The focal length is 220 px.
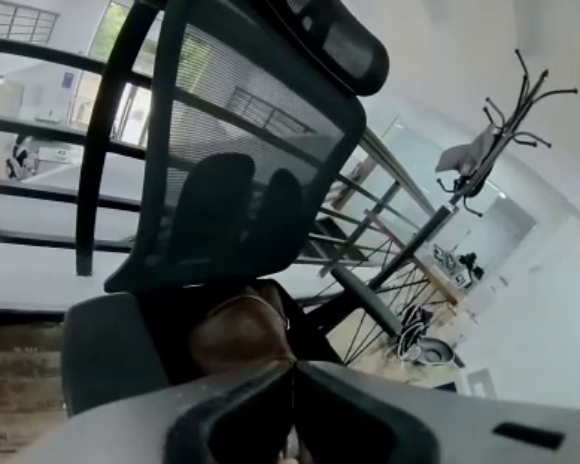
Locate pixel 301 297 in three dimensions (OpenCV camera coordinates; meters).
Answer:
(0.072, 0.391, 1.303)

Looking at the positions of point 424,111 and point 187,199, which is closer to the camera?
point 187,199

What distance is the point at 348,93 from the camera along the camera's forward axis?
469 mm

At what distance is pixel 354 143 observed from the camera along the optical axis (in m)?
0.57

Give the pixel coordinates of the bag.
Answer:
(239, 330)

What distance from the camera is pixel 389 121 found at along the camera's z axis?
12.595 ft

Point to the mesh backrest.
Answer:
[243,106]

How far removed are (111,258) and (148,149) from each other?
0.75 m

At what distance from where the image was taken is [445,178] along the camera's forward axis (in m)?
3.44

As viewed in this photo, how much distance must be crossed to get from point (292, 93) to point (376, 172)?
327.9 centimetres

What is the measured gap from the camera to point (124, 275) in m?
0.31

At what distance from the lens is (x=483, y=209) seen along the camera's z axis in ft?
10.09

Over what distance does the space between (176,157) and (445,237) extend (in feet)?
14.13

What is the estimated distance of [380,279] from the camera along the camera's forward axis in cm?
92.3

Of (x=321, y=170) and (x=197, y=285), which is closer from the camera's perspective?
(x=197, y=285)

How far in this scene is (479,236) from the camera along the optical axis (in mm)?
3242

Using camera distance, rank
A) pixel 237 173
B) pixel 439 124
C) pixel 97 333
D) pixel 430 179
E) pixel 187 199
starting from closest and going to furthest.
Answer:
pixel 97 333
pixel 187 199
pixel 237 173
pixel 439 124
pixel 430 179

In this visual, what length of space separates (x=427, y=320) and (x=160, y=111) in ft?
6.02

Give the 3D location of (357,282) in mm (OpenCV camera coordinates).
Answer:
(178, 134, 574)
